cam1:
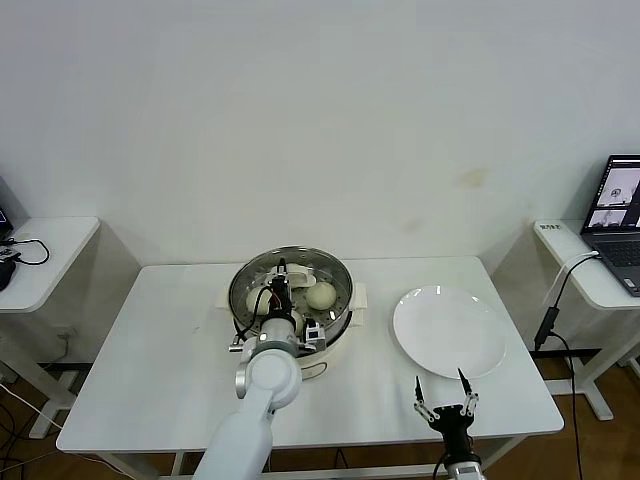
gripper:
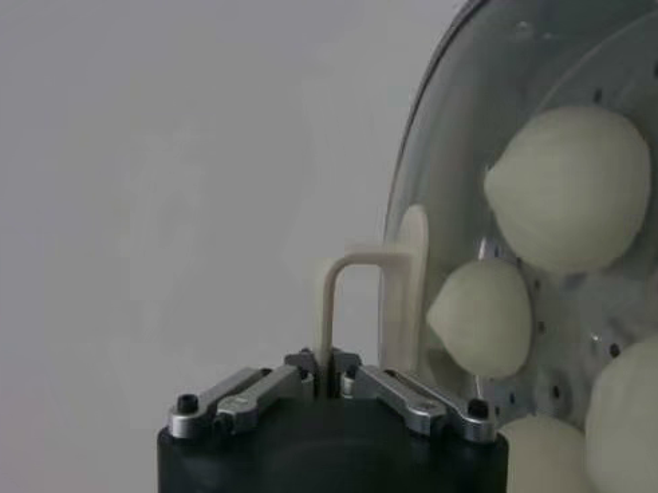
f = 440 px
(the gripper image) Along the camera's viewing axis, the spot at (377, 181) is 20.0 inches out.
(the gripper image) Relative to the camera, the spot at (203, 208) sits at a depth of 19.5 inches.
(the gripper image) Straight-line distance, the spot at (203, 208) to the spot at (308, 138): 5.6 inches.
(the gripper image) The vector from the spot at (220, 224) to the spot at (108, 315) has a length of 6.9 inches.
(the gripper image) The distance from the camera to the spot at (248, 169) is 19.5 inches.
